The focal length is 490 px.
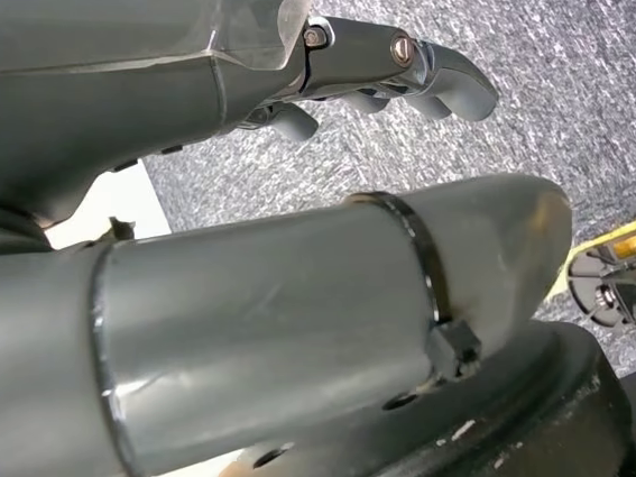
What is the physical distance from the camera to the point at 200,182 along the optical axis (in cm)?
121.2

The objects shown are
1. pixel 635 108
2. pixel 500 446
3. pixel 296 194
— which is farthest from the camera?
pixel 296 194

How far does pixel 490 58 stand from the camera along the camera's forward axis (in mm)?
664

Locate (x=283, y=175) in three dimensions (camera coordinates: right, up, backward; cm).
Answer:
(-6.9, 13.0, -101.0)

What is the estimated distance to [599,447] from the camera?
3.54 inches

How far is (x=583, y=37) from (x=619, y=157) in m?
0.160

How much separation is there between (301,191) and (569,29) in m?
0.561

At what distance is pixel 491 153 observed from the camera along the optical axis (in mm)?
691

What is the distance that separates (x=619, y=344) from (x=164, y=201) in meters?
1.116

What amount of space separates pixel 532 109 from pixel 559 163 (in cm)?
8.4

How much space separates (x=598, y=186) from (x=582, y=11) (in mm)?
224

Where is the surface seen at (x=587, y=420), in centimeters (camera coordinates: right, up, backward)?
(5.4, -3.6, -9.1)

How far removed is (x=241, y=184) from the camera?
110.7 cm

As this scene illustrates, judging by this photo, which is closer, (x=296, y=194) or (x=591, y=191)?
(x=591, y=191)

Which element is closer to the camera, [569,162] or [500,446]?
[500,446]

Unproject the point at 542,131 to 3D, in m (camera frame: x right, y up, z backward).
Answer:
(0.309, 0.147, -0.633)

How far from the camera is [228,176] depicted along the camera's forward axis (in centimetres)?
113.0

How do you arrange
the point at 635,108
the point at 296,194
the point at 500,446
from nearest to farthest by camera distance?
the point at 500,446 < the point at 635,108 < the point at 296,194

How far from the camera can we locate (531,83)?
2.067 feet

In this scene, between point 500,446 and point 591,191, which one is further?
point 591,191

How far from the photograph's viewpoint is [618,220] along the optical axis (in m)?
0.586

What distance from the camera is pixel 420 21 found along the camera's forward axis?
2.391ft

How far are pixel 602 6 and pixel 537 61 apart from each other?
0.098 meters
